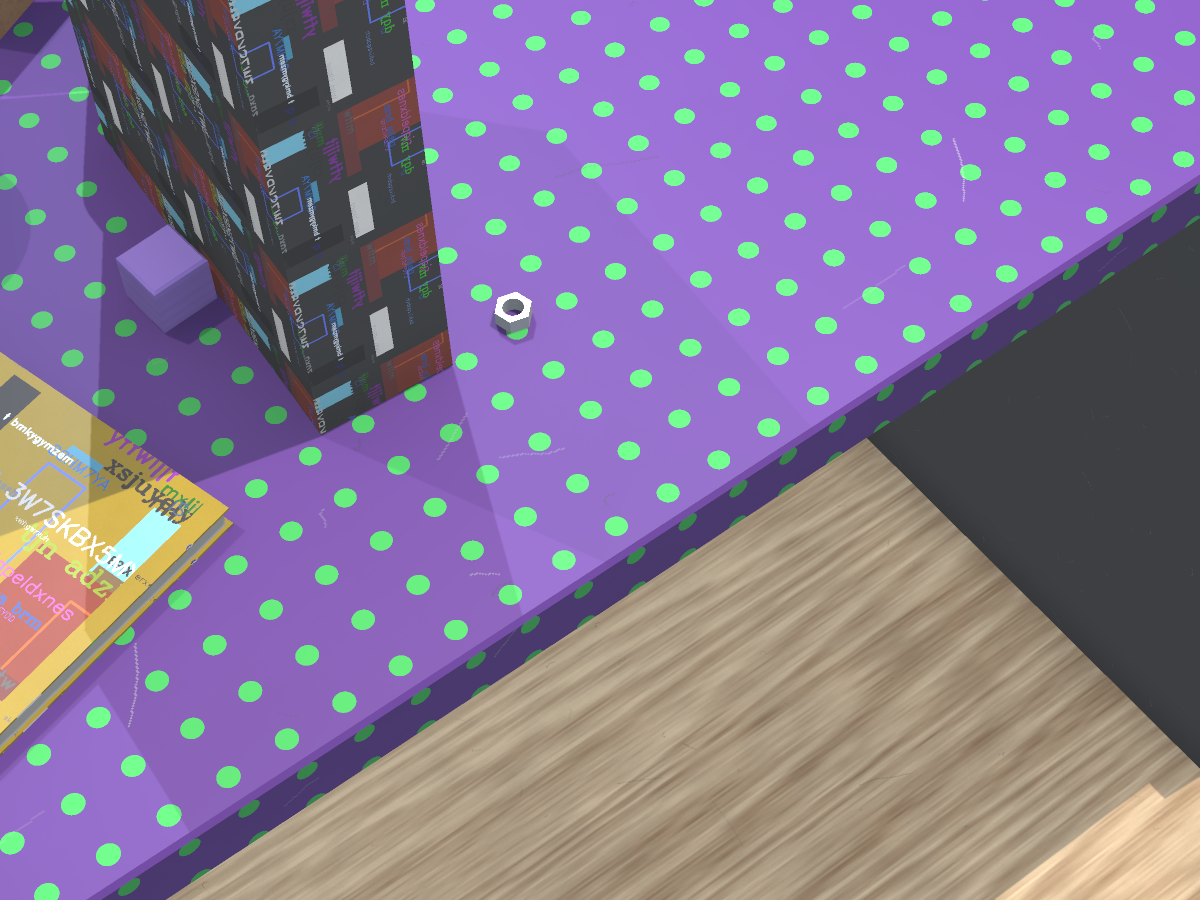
The range from the camera to the surface at (x=671, y=325) is 929 millimeters.
The distance from the camera to the nut seen at (x=513, y=304) is 933 millimeters.
In camera coordinates, the surface at (x=196, y=143) has a depth of 850 millimeters.
The block seen at (x=166, y=278) sits 917 millimeters from the camera.
Seen from the camera, the surface at (x=1115, y=456) lies at a depth of 1439 millimeters.
The depth at the surface at (x=176, y=165) is 896 millimeters.
The distance between the lens and the surface at (x=783, y=0) is 1024 millimeters.
